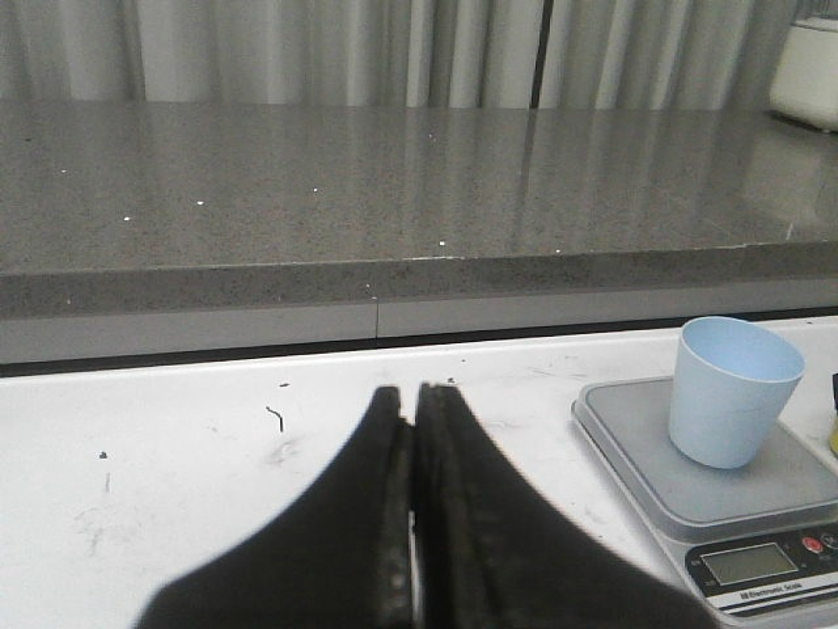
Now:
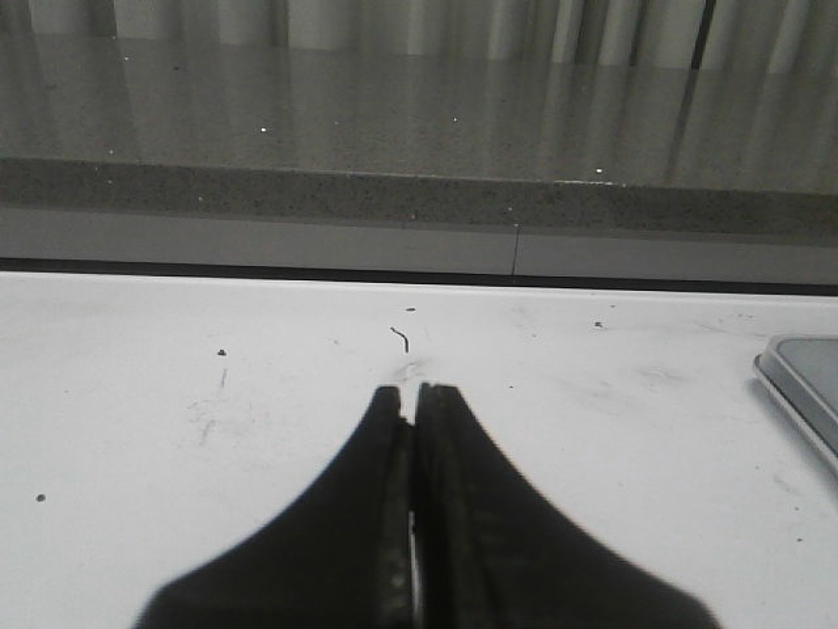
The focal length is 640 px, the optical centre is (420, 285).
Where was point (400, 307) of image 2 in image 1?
[274, 383]
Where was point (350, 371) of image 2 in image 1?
[229, 458]
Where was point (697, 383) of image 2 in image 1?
[529, 429]
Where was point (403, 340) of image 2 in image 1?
[278, 418]
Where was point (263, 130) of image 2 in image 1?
[127, 219]
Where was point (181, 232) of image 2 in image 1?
[51, 333]
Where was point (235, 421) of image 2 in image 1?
[122, 527]
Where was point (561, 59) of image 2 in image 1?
[415, 104]
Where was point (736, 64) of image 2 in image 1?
[569, 102]
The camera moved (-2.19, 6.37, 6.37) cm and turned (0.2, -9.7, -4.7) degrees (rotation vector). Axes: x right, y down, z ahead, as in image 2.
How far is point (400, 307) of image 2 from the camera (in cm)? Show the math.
Same point in image 1: (274, 383)
Lens distortion: small
With the camera's turn undone = (274, 383) rotated by (-0.2, 9.7, 4.7) degrees = (377, 375)
Parallax in y = 375 - 307 = 68 px
Pixels from centre = 375 - 285 = 90 px
Depth = (focal length × move down - pixels from centre × move ahead) / parallax = (640 × 6.37 - 90 × 6.37) / 68 = (4076.8 - 573.3) / 68 = 3503.5 / 68 = 51.5 cm
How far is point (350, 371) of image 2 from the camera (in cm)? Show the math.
Same point in image 1: (229, 458)
Lens distortion: small
With the camera's turn undone = (229, 458) rotated by (-0.2, 9.7, 4.7) degrees = (329, 443)
Parallax in y = 443 - 371 = 72 px
Pixels from centre = 443 - 285 = 158 px
Depth = (focal length × move down - pixels from centre × move ahead) / parallax = (640 × 6.37 - 158 × 6.37) / 72 = (4076.8 - 1006.46) / 72 = 3070.34 / 72 = 42.6 cm
